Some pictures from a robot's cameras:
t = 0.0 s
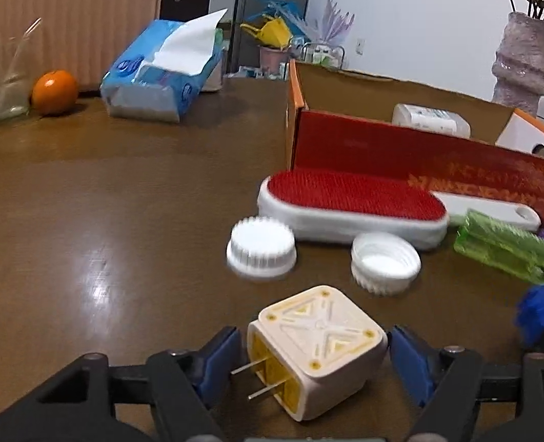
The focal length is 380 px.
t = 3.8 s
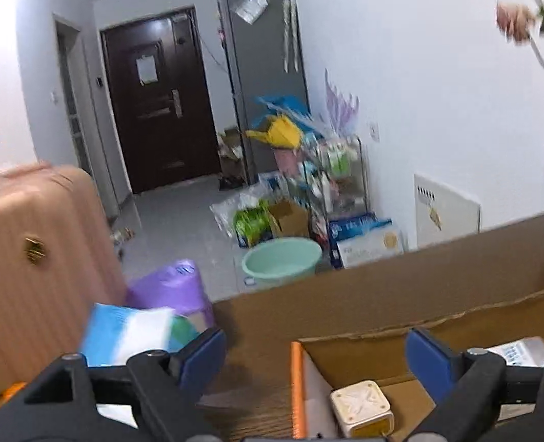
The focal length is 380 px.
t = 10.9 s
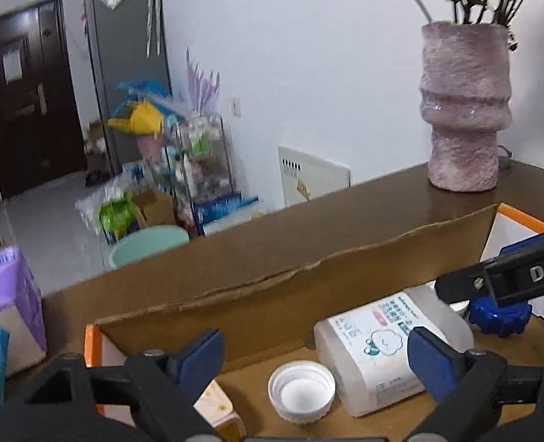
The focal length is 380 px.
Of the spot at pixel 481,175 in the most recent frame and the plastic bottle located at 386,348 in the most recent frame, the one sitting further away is the spot at pixel 481,175 in the most recent frame.
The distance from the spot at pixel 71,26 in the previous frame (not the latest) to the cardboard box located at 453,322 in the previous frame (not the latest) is 3999 millimetres.
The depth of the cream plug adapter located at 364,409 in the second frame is 265 millimetres.
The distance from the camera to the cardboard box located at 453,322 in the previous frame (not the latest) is 298 millimetres.
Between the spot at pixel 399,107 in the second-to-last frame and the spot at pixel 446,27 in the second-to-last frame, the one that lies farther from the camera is the spot at pixel 399,107 in the second-to-last frame.
